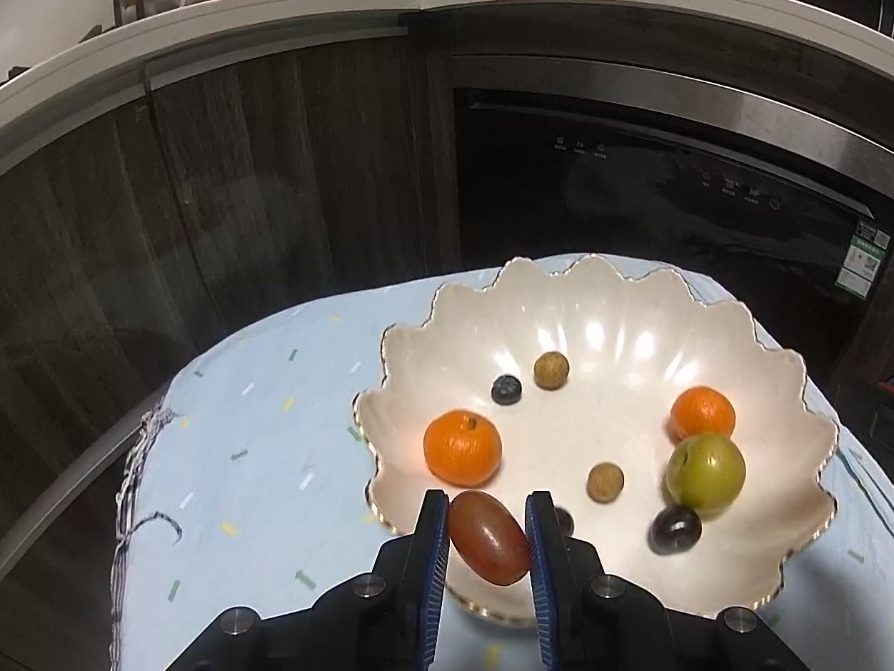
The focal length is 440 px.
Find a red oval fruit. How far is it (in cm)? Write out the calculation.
Pixel: (489, 537)
Edge pixels: (455, 496), (520, 580)
Size in pixels = √((520 - 455)² + (580 - 496)²) = 106 px
Actual size ≈ 2.8 cm
Distance = focal length · actual size / size in pixels = 440 · 2.8 / 106 = 11.6 cm
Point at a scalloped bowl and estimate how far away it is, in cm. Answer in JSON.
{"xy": [635, 314], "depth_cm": 32.8}
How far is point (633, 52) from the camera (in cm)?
35.6
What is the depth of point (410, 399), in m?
0.27
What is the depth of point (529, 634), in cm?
20.2
